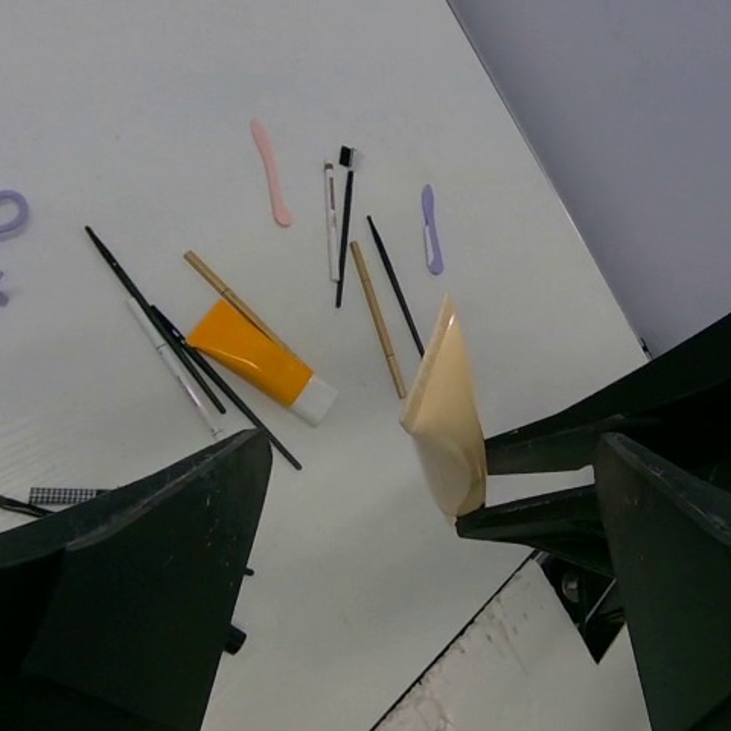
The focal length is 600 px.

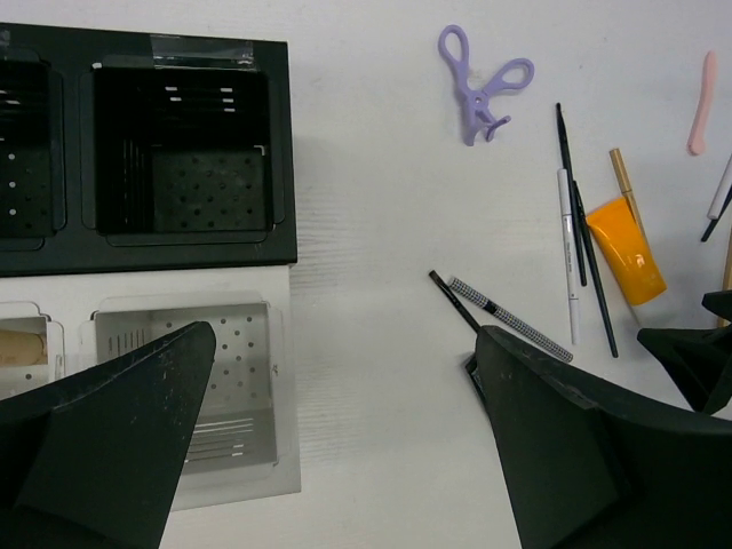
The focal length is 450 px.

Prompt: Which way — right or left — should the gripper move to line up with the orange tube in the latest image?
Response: right

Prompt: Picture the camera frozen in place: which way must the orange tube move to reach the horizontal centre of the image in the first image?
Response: right

